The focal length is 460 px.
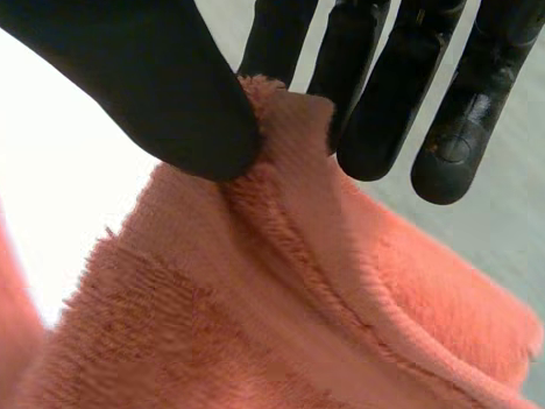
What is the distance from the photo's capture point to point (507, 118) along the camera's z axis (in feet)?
1.70

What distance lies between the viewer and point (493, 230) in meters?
0.52

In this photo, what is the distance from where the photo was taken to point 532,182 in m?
0.50

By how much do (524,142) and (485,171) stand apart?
2.13 inches

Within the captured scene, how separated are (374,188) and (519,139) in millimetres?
180

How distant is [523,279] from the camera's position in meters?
0.50

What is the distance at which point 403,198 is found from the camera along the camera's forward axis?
567 mm

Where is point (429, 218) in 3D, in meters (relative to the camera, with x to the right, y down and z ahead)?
(0.191, 0.017, 0.551)

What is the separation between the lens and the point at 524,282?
19.71 inches

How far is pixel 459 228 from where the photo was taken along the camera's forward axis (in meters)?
0.54

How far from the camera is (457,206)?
0.54 metres

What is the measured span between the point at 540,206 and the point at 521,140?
79 mm

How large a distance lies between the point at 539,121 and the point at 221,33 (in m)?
0.47

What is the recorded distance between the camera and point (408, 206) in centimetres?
56.4

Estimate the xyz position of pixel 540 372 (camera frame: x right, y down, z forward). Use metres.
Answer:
(0.294, 0.184, 0.488)

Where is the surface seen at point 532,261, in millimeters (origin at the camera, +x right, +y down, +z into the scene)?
(292, 64, 498)
